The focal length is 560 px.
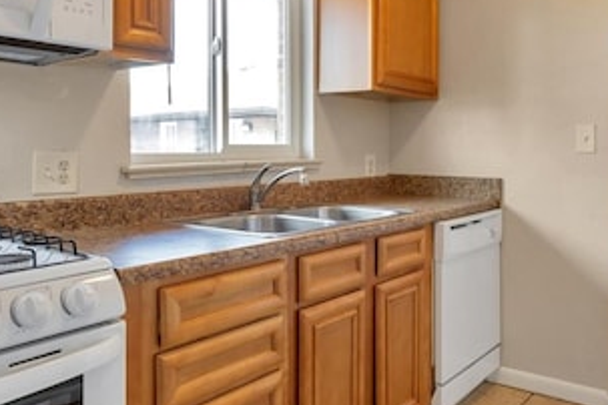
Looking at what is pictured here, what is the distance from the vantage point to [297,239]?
160 cm

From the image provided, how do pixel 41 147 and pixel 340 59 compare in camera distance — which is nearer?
pixel 41 147

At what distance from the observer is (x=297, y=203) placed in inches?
98.1

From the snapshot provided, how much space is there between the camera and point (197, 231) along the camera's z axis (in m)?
1.76

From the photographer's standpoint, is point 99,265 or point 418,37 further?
point 418,37

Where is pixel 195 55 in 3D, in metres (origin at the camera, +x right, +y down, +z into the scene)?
(-0.41, -0.58, 2.18)

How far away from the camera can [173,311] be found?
1337mm

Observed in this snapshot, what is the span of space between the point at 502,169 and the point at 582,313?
0.74m

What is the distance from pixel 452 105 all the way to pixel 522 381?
1.37m

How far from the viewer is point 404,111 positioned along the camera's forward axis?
9.68 feet

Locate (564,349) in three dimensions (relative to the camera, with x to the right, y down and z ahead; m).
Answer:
(1.19, 0.66, 2.49)

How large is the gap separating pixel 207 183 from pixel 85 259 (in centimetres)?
101

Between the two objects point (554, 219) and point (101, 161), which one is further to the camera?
point (554, 219)

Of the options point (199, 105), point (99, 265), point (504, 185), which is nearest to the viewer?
point (99, 265)

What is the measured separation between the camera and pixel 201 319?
140 cm

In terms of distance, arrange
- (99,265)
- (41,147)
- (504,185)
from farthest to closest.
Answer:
(504,185)
(41,147)
(99,265)

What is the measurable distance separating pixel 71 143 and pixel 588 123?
6.67 feet

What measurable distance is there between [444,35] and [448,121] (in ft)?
1.48

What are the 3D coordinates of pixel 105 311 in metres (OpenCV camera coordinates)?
(-0.37, 0.20, 1.16)

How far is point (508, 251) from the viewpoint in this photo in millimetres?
2616

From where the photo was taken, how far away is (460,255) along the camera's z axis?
232 centimetres

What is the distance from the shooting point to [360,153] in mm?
2853

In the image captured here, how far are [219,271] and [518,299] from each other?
1.73 meters
